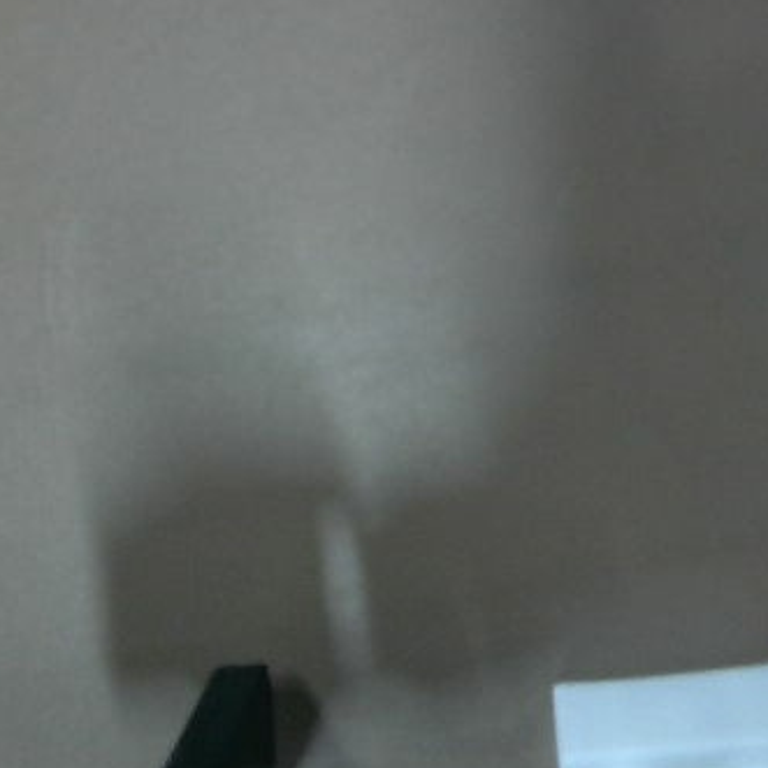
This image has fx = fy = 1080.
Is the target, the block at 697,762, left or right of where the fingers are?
right
